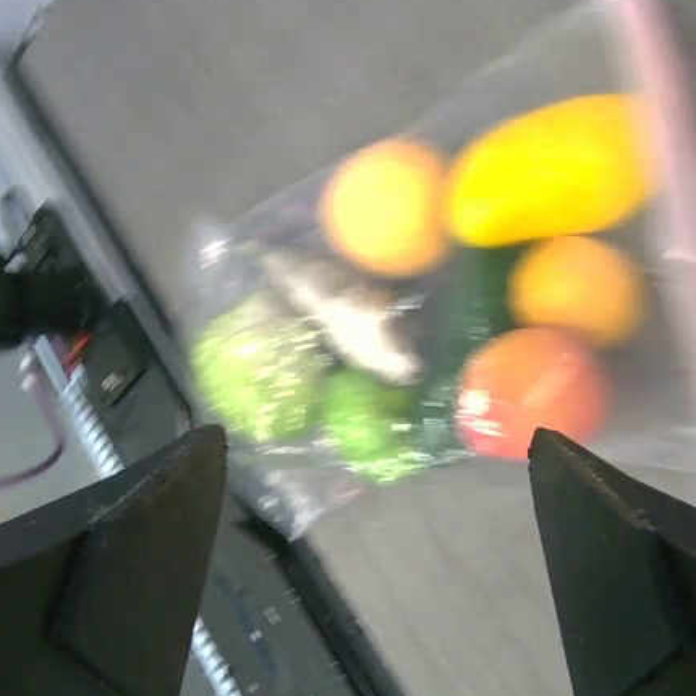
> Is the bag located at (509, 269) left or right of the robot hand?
Right.
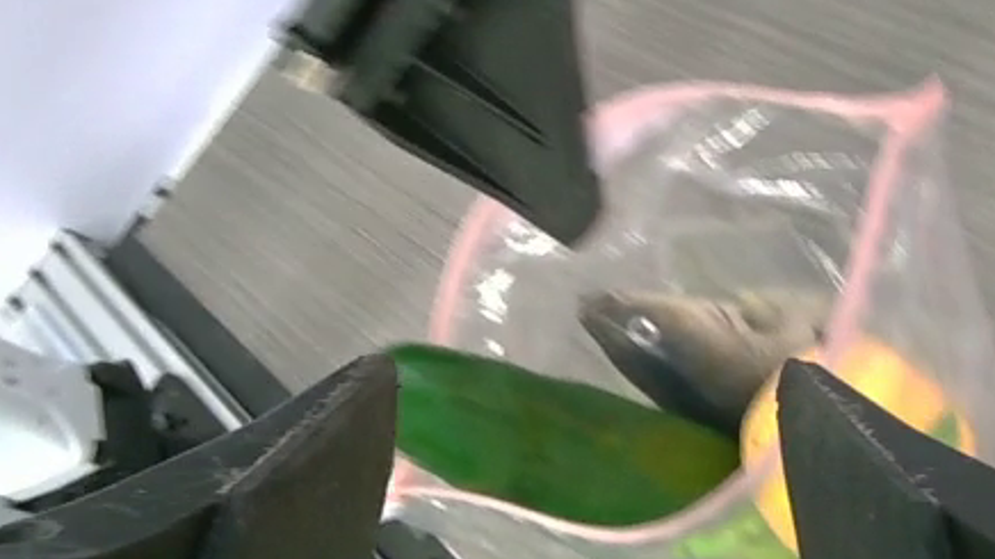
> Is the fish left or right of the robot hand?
Right.
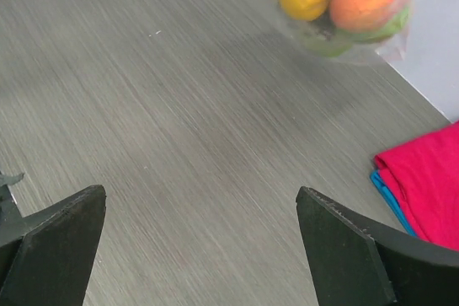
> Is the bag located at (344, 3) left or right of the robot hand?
Right.
